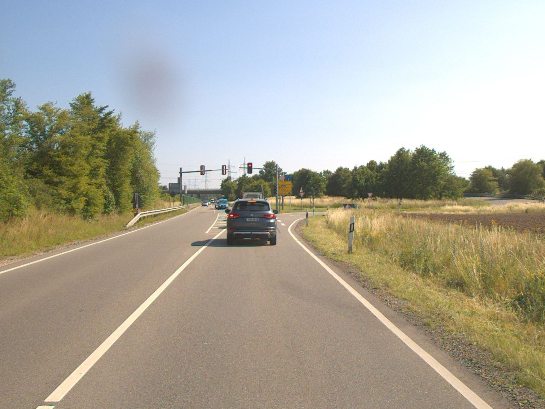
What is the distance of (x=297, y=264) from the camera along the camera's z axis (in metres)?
14.2

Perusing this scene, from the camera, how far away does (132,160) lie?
2131 inches

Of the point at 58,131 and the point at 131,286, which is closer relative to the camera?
the point at 131,286

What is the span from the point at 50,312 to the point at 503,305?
21.9ft

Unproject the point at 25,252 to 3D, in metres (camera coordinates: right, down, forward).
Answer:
(-7.38, 1.36, 17.22)

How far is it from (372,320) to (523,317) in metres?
2.34

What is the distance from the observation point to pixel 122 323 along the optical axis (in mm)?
7279

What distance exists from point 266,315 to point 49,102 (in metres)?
28.1

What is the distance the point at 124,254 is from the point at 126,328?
997 cm

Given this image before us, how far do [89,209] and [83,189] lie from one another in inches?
81.5

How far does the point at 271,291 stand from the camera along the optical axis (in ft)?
32.8

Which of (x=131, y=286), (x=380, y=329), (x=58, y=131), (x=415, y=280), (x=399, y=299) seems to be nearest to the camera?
(x=380, y=329)

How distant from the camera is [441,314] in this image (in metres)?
8.02

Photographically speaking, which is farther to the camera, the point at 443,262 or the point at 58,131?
the point at 58,131

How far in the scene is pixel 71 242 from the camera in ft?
71.2

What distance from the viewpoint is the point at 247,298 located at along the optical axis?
9182 millimetres

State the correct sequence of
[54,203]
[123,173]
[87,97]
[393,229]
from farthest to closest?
[123,173]
[87,97]
[54,203]
[393,229]

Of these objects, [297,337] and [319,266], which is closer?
[297,337]

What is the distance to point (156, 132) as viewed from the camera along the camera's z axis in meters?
58.3

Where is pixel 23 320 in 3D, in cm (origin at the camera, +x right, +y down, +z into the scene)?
(-315, 140, 730)

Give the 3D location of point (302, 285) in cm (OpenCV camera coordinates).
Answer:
(55, 141, 1066)

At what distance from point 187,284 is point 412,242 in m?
9.73

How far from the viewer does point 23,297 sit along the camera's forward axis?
901 centimetres
